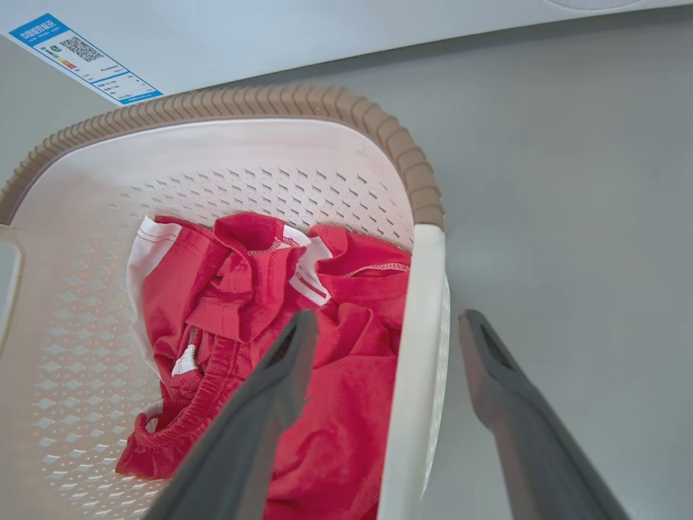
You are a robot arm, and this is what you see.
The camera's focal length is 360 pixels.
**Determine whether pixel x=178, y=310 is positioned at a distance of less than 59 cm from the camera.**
Yes

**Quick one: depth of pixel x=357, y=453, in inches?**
6.5 in

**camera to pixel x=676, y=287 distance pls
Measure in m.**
0.169 m

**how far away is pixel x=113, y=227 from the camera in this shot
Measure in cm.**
29.3 cm

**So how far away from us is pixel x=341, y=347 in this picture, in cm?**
19.4 cm

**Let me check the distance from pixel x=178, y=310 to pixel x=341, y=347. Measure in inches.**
5.9 in

